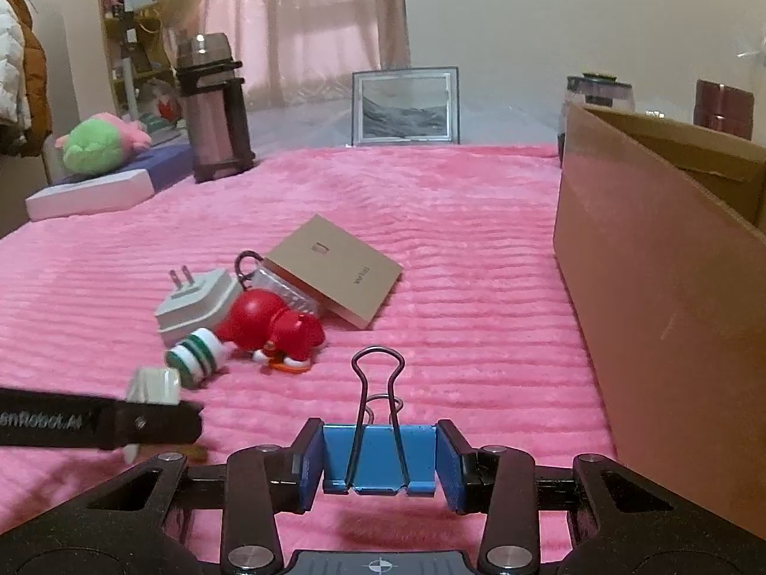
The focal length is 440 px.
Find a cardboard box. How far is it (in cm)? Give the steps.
Position in the image: (336, 268)
Edge pixels: (287, 237), (384, 300)
Size in the image = sqrt((384 - 287)**2 + (300 - 237)**2) = 116 px
Actual size ~ 8.9 cm
Depth = focal length * actual size / size in the image = 440 * 8.9 / 116 = 33.8 cm
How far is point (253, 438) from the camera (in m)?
0.23
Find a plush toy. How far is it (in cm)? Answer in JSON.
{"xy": [103, 143], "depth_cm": 70.3}
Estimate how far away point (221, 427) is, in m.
0.24
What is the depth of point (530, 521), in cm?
6.8
